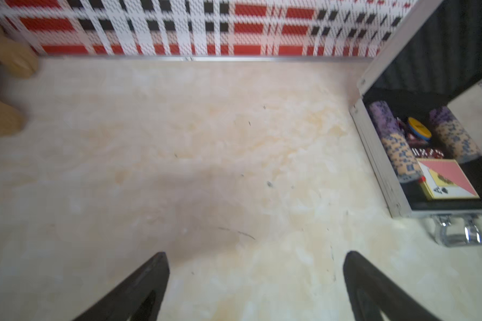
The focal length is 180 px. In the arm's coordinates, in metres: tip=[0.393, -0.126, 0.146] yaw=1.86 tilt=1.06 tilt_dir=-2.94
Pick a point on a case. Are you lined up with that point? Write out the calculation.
Case: pixel (386, 178)
Going straight down, the gripper lands at: (236, 274)
Offset right in the picture ≈ 0.225 m
Offset up in the picture ≈ 0.119 m
Picture right, in the arm's axes = (cos(yaw), sin(yaw)) = (cos(1.86), sin(1.86)) = (-0.285, 0.958)
Picture up, in the arm's axes = (-sin(yaw), cos(yaw)) = (-0.958, -0.285)
Move = offset right · picture right + offset up · picture up = 0.225 · (-0.285, 0.958) + 0.119 · (-0.958, -0.285) = (-0.178, 0.182) m
Goal = tip + move = (0.393, -0.126) + (-0.178, 0.182) = (0.215, 0.056) m
Length of the move = √((-0.178)² + 0.182²) = 0.255 m
Lined up (within 0.02 m)? 0.255 ≥ 0.02, so no
